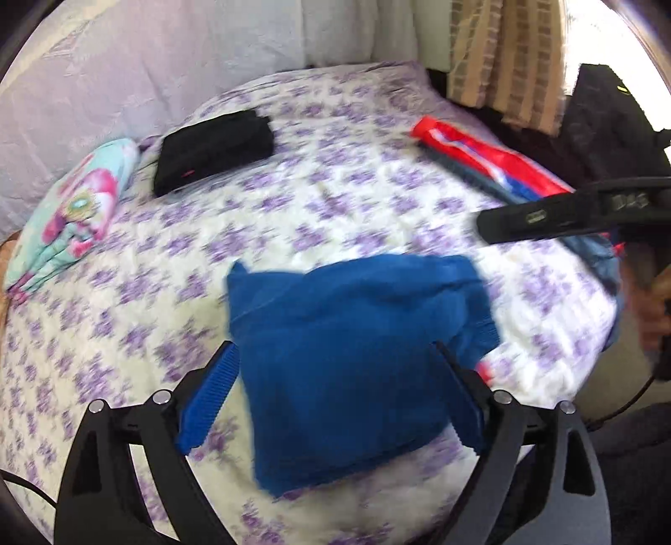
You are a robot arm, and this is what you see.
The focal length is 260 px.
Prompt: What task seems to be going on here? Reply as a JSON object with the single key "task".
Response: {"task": "folding clothes"}

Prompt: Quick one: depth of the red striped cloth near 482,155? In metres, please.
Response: 0.419 metres

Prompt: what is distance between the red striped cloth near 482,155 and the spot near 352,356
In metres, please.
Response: 0.490 metres

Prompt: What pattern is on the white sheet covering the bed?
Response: Purple flowers

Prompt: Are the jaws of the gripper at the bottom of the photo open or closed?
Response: Open

